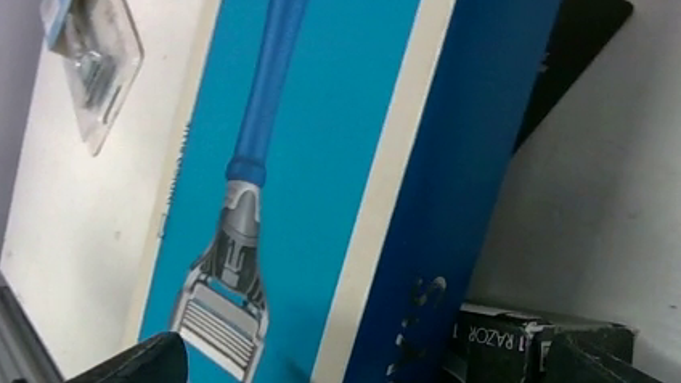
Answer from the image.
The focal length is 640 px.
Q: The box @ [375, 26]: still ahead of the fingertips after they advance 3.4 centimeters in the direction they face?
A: yes
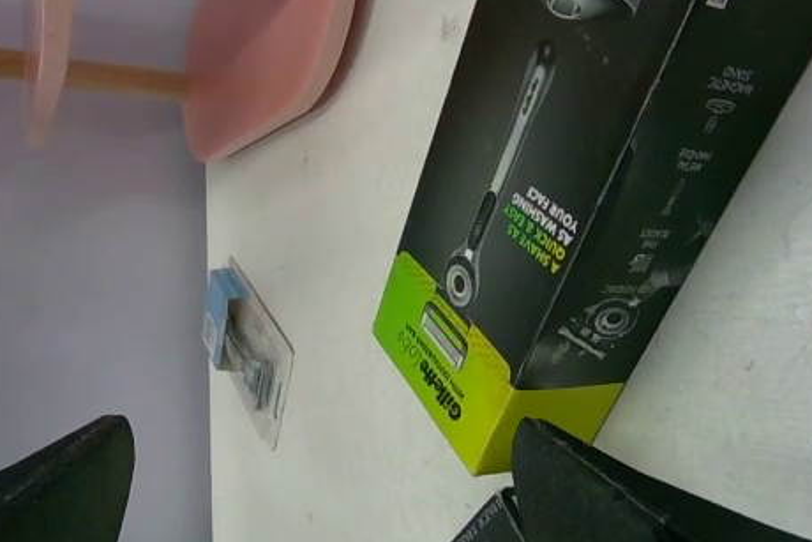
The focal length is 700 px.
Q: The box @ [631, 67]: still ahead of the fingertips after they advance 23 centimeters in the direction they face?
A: no
